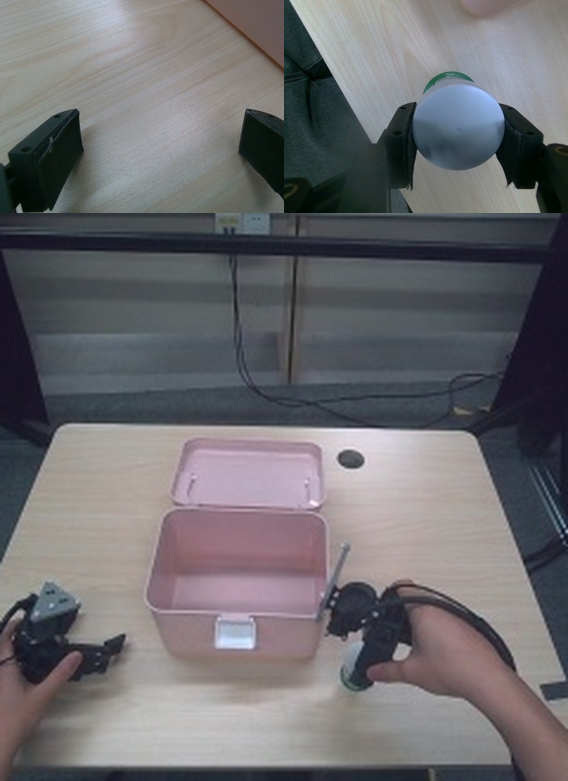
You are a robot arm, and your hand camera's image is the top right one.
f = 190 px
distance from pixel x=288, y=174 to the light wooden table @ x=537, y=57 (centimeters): 33.4
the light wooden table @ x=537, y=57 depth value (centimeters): 16.2
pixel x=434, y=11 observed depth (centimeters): 16.1
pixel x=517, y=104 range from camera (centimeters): 17.5
